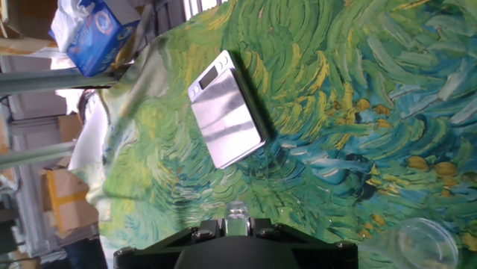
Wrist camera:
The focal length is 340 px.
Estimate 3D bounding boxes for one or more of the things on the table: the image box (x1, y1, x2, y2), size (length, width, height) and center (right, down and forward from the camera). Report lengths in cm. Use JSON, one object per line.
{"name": "silver digital scale", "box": [188, 51, 266, 169], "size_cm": [12.4, 9.9, 1.6], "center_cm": [-1.6, -2.8, 43.1]}

